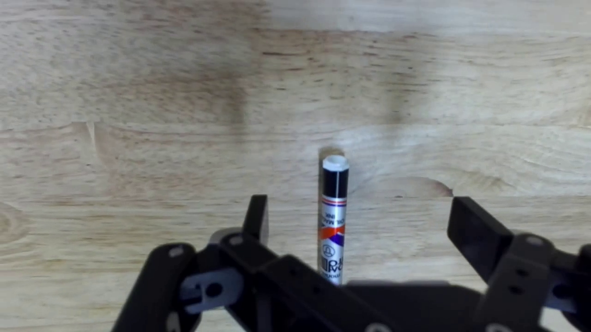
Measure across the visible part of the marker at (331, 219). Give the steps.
Physical span ≈ 1.5 cm
Edges: (320, 219), (345, 220)
Span in pixels = √((345 − 320)² + (220 − 219)²) = 25 px
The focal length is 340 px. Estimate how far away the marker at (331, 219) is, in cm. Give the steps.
Depth = focal length × physical span / span in pixels = 340 × 1.5 / 25 = 20.4 cm
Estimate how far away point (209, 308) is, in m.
0.116
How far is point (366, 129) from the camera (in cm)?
20.5
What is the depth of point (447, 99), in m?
0.200
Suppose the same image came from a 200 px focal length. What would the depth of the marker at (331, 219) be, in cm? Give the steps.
Depth = focal length × physical span / span in pixels = 200 × 1.5 / 25 = 12.0 cm
